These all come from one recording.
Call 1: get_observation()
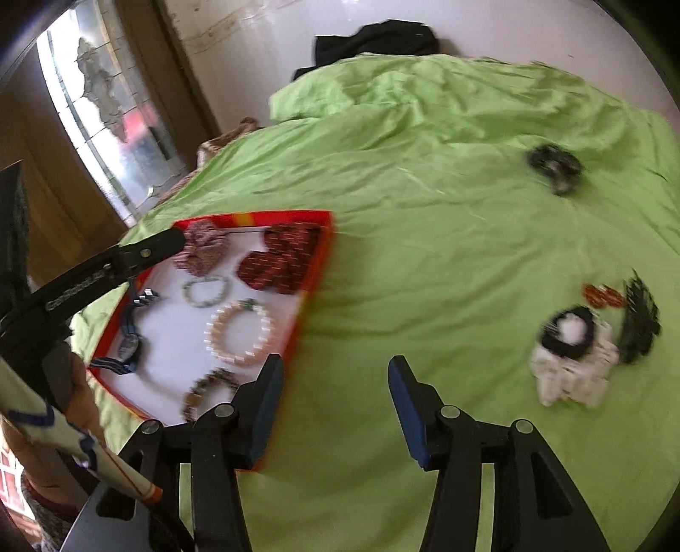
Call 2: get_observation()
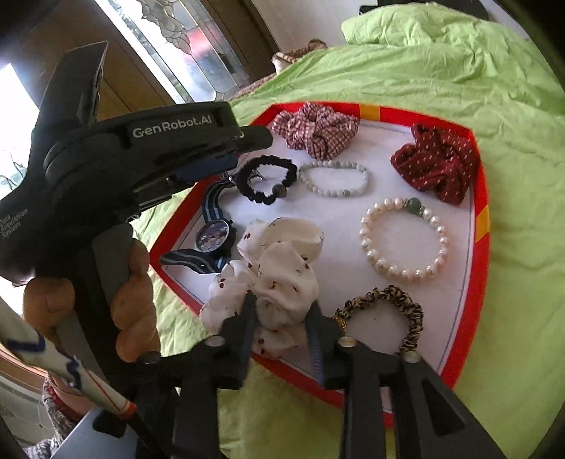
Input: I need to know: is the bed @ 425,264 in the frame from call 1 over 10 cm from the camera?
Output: yes
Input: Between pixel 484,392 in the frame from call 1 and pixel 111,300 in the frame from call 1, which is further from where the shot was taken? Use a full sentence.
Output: In terms of distance to the camera, between pixel 111,300 in the frame from call 1 and pixel 484,392 in the frame from call 1 the larger belongs to pixel 111,300 in the frame from call 1.
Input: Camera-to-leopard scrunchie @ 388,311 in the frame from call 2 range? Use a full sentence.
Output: The estimated depth of the leopard scrunchie @ 388,311 in the frame from call 2 from the camera is 11.4 cm.
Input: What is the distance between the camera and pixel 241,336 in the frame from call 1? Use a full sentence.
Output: The z-distance from the camera to pixel 241,336 in the frame from call 1 is 22.4 cm.
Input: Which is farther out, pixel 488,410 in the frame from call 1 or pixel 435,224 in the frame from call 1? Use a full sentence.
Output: Between pixel 488,410 in the frame from call 1 and pixel 435,224 in the frame from call 1, the object deeper in the scene is pixel 435,224 in the frame from call 1.
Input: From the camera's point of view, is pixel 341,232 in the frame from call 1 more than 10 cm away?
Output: yes
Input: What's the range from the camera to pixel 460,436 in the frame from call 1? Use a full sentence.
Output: The camera is separated from pixel 460,436 in the frame from call 1 by 6.2 cm.
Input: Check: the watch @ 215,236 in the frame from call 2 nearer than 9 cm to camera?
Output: no
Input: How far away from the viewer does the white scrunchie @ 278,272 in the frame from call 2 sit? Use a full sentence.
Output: The white scrunchie @ 278,272 in the frame from call 2 appears at a camera distance of 10.9 cm.
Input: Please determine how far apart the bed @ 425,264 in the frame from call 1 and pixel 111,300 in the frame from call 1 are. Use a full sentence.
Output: The distance separating the bed @ 425,264 in the frame from call 1 and pixel 111,300 in the frame from call 1 is roughly 46.7 cm.
